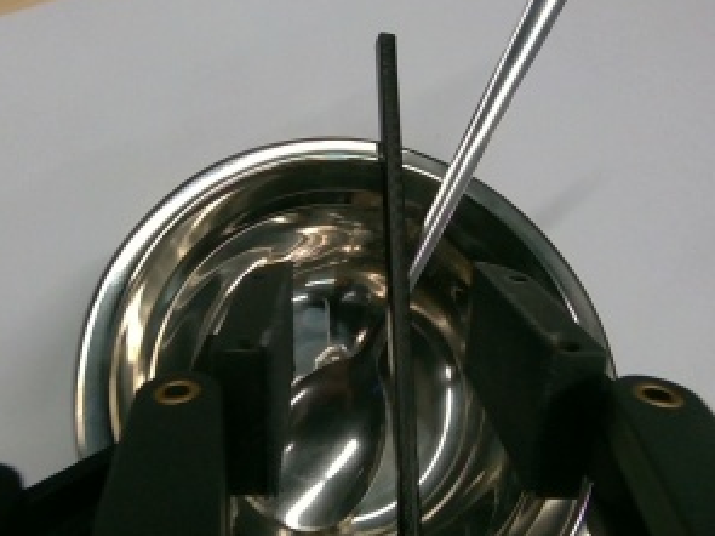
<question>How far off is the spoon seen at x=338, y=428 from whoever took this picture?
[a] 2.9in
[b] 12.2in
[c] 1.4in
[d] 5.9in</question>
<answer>[d] 5.9in</answer>
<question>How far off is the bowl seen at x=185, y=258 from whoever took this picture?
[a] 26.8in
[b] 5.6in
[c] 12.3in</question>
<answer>[b] 5.6in</answer>
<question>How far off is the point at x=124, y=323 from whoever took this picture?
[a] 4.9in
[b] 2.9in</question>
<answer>[a] 4.9in</answer>
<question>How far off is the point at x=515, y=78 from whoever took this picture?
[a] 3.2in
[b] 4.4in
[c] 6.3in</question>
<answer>[c] 6.3in</answer>
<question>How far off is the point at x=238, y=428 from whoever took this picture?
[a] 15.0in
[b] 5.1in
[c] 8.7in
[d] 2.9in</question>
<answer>[d] 2.9in</answer>
